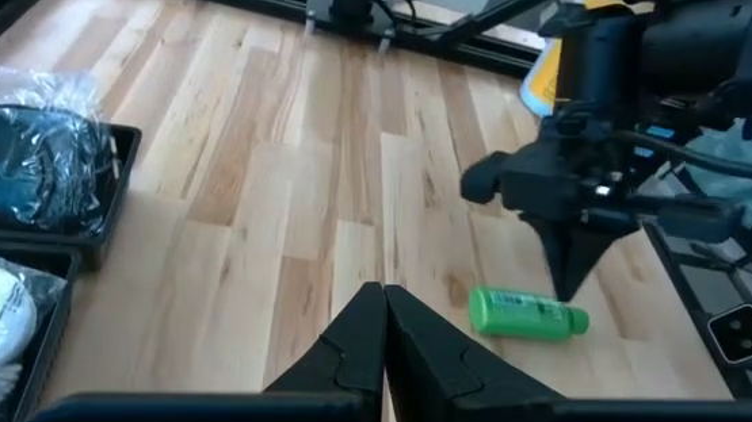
What's the grasp width for the green bottle, in millimetres? A rough figure will do.
36 mm

Which lies at a shorter distance from the camera: the black tray located at x=57, y=260 or the green bottle?
the black tray

